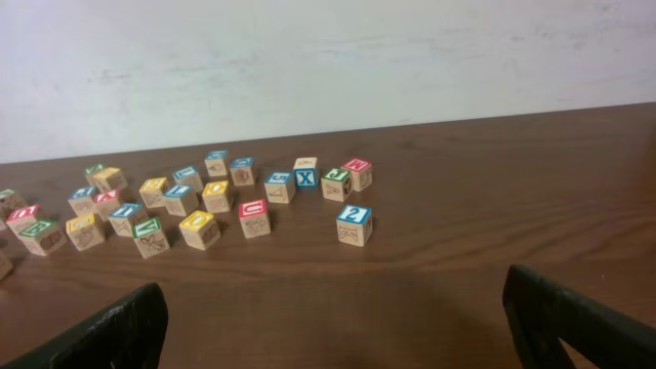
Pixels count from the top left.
gap fingertips the yellow block at pixel (199, 218): 31.5 cm
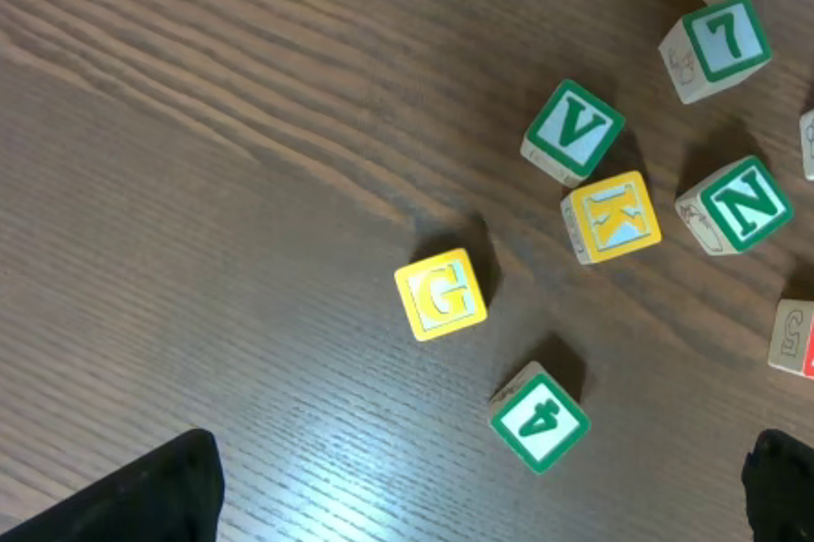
gap fingertips the green block at pixel (743, 199): 18.5 cm
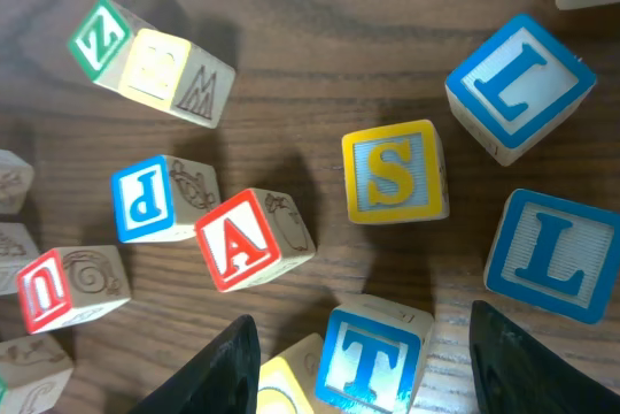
gap fingertips the blue block at pixel (559, 246): 6.1 cm
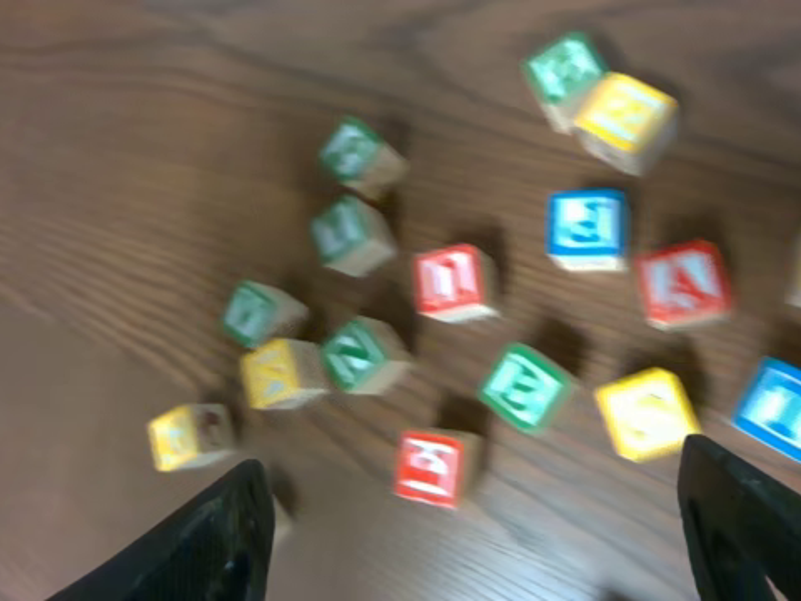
gap fingertips the blue block at pixel (795, 414): 16.2 cm
